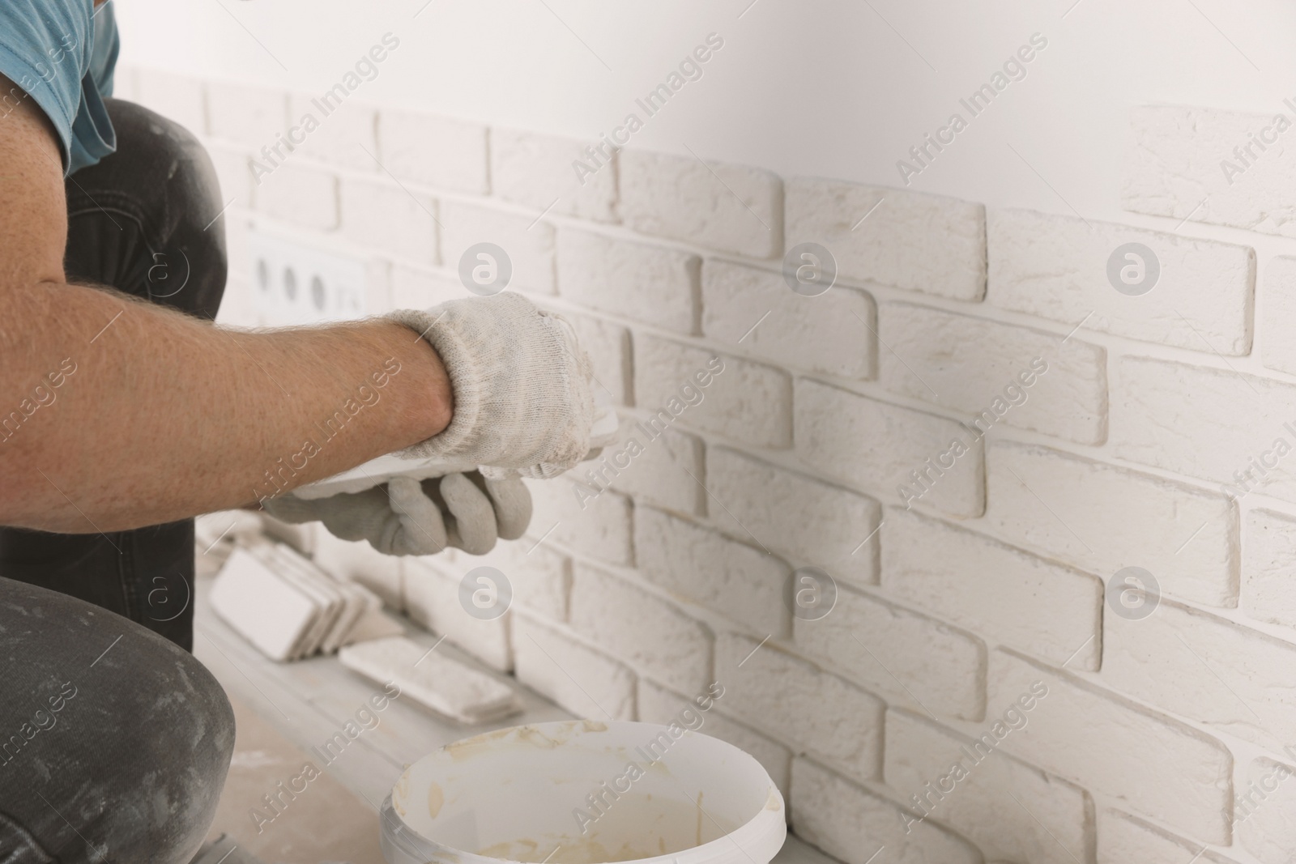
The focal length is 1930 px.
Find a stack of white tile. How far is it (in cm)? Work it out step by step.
Position in the image: (293, 604)
Endpoints: (215, 580), (399, 634)
Size in pixels = √((399 − 215)² + (634 − 580)²) = 192 px
Physical size ≈ 16.7 cm
Depth = focal length × physical size / size in pixels = 1930 × 16.7 / 192 = 167.9 cm
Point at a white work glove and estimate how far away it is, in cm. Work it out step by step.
Position in the image: (420, 513)
Endpoints: (270, 513), (529, 511)
Size in pixels = √((529 − 270)² + (513 − 511)²) = 259 px
Physical size ≈ 16.1 cm
Depth = focal length × physical size / size in pixels = 1930 × 16.1 / 259 = 120.0 cm
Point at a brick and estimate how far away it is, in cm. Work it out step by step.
Position in the image: (1088, 291)
Endpoints: (991, 252), (1251, 308)
Size in pixels = √((1251 − 991)² + (308 − 252)²) = 266 px
Physical size ≈ 15.0 cm
Depth = focal length × physical size / size in pixels = 1930 × 15.0 / 266 = 108.8 cm
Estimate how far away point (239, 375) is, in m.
0.963
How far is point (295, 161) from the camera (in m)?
1.681
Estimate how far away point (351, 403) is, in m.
1.001
